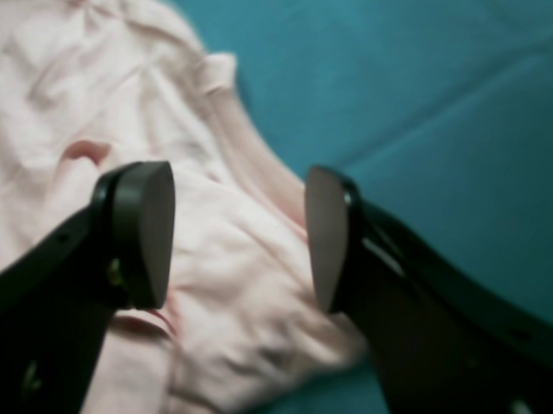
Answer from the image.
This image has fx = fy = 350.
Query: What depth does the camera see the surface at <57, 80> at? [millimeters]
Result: 260 mm.
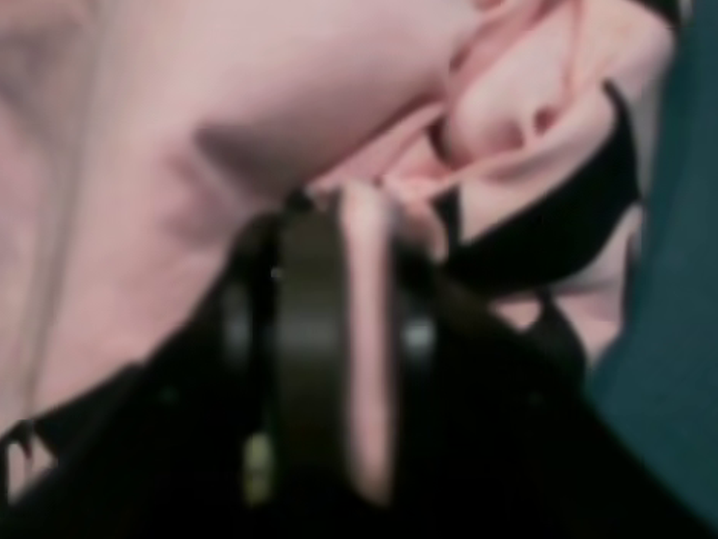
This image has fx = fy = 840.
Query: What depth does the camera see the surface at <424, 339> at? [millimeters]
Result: 88 mm.
